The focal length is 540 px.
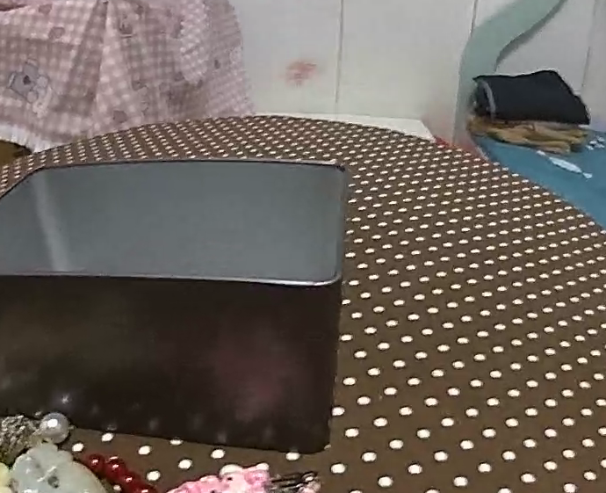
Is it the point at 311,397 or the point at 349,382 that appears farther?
the point at 349,382

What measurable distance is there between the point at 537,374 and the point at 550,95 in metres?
1.446

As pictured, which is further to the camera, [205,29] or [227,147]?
[205,29]

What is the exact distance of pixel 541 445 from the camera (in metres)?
0.182

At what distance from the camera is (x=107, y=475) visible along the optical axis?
0.532ft

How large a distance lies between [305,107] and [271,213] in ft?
5.287

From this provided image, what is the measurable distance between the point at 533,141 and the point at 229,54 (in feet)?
2.824

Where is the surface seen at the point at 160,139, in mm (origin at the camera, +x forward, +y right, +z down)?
(481, -127, -102)

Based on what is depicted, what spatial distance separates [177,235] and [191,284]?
2.7cm

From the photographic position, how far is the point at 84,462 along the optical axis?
0.166 m

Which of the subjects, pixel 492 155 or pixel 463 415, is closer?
pixel 463 415

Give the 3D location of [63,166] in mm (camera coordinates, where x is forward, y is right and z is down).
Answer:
(237, -110, -42)

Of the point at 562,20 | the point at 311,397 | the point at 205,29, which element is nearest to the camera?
the point at 311,397

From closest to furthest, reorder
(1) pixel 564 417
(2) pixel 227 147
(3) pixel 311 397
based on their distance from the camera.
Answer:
(3) pixel 311 397 < (1) pixel 564 417 < (2) pixel 227 147

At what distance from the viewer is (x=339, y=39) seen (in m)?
1.629

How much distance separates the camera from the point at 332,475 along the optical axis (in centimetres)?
17.0

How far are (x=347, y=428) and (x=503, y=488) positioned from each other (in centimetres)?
6.2

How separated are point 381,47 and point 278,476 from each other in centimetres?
165.8

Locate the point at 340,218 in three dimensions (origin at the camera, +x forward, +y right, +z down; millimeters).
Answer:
(181, 12, -10)

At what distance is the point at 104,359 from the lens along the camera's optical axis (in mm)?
166

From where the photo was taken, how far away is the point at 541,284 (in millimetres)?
282

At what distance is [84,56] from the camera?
2.955ft

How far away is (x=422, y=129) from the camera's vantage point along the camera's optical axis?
163.2 cm
